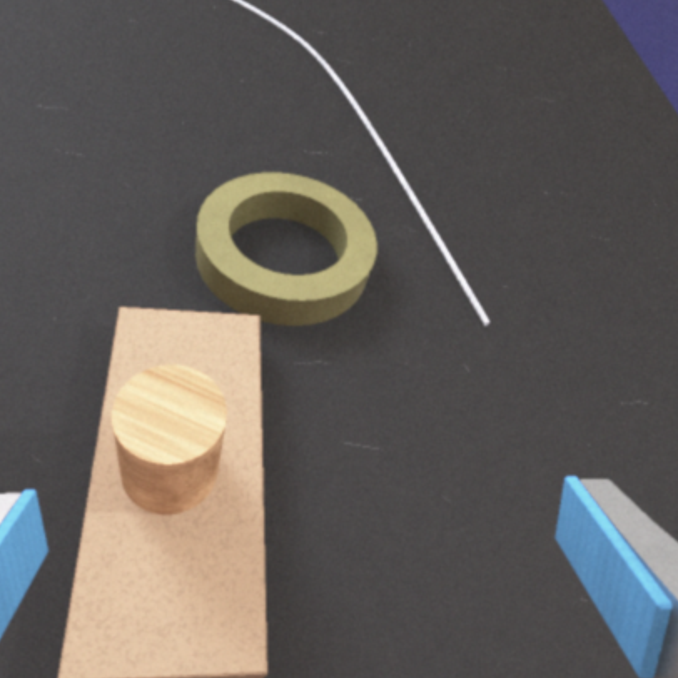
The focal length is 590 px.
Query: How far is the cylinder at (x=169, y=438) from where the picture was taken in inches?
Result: 8.4 inches
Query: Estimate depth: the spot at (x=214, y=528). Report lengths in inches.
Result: 9.8 inches
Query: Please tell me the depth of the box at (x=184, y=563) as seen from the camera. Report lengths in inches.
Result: 9.4 inches
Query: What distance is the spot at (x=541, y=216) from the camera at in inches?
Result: 18.8 inches
